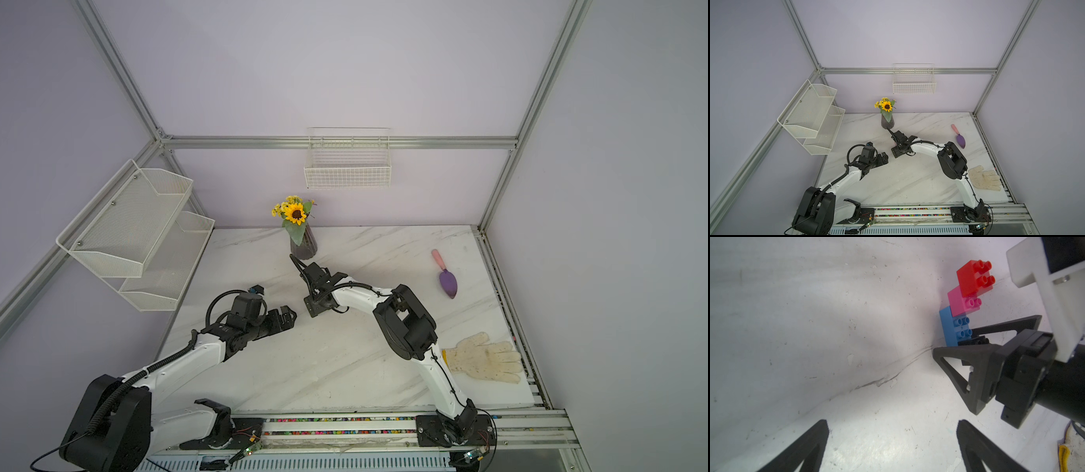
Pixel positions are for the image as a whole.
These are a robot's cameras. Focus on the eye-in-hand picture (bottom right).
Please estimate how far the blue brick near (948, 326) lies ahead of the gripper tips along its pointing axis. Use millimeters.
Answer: Around 119 mm
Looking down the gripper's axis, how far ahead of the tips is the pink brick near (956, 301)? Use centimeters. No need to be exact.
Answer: Around 12 cm
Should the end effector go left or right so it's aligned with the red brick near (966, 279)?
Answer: Right
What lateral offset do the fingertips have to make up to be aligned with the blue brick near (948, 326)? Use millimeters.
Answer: Right 76 mm
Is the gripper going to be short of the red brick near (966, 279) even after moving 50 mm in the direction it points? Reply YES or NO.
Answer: YES
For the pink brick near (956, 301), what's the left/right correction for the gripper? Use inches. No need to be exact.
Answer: Right 3 in
